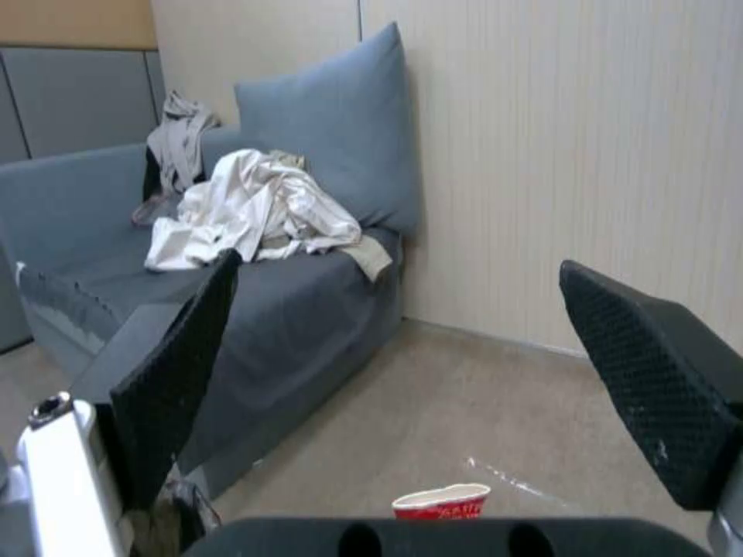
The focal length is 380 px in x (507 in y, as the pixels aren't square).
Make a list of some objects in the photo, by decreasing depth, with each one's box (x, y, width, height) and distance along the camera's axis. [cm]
- gray cloth: [147, 91, 72, 106], 154.4 cm
- blue-gray pillow: [235, 23, 184, 211], 103.9 cm
- white cloth: [145, 149, 216, 122], 100.3 cm
- gray sofa: [0, 25, 419, 472], 83.0 cm
- red paper cup: [392, 484, 99, 36], 58.4 cm

